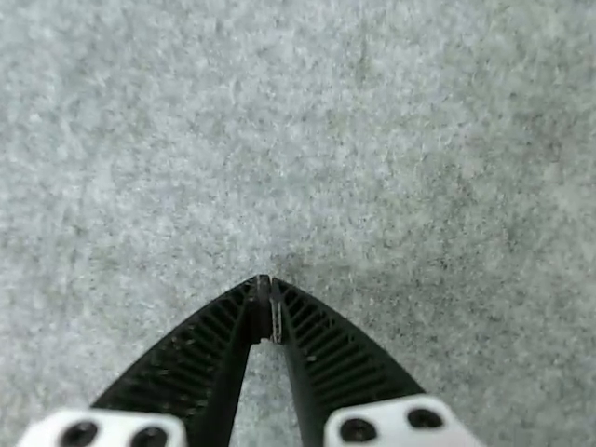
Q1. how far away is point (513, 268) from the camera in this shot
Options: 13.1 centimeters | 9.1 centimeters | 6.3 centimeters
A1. 13.1 centimeters

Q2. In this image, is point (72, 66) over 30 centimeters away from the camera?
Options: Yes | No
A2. No

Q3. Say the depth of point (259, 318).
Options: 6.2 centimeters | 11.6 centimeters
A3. 11.6 centimeters

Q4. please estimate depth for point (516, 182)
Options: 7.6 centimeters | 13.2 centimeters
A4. 13.2 centimeters

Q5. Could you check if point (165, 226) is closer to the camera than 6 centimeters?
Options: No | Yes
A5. No

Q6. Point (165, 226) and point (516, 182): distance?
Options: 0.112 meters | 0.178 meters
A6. 0.112 meters

